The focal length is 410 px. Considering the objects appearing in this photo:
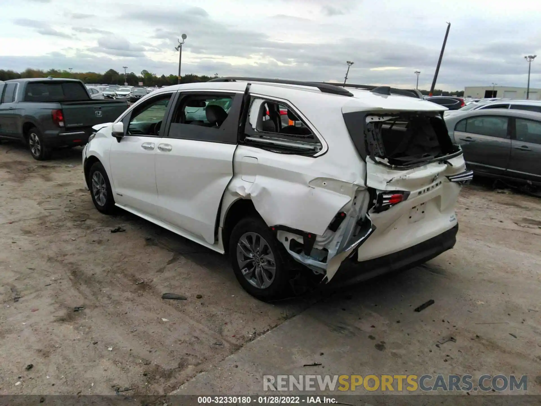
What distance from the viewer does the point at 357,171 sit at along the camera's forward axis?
3.00m

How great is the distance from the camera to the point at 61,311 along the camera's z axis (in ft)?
11.6

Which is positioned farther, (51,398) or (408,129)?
(408,129)

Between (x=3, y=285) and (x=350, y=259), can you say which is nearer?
(x=350, y=259)

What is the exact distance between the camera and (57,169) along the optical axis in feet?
30.6

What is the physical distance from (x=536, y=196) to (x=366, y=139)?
650cm

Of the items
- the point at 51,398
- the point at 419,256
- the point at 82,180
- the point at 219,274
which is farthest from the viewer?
the point at 82,180

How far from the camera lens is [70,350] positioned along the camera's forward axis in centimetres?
305

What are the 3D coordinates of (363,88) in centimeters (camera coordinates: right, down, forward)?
(97, -119, 430)

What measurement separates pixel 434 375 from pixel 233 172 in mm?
2272

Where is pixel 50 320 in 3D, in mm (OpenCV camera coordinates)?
(-1816, 969, 3408)

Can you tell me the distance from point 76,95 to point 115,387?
9903 millimetres

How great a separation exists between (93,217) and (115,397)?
3.90 meters

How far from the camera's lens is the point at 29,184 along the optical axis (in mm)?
7859

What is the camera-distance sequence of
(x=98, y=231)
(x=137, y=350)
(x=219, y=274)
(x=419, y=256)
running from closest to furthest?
(x=137, y=350), (x=419, y=256), (x=219, y=274), (x=98, y=231)

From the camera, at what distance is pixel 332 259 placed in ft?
10.1

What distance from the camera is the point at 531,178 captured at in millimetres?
7707

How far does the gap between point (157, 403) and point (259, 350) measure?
84 centimetres

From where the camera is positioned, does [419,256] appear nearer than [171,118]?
Yes

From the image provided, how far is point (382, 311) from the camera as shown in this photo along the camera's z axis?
3.71 m

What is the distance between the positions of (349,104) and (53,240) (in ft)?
13.1

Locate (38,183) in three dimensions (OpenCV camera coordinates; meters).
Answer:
(-4.46, -0.38, 7.97)

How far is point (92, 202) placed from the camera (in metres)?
6.81
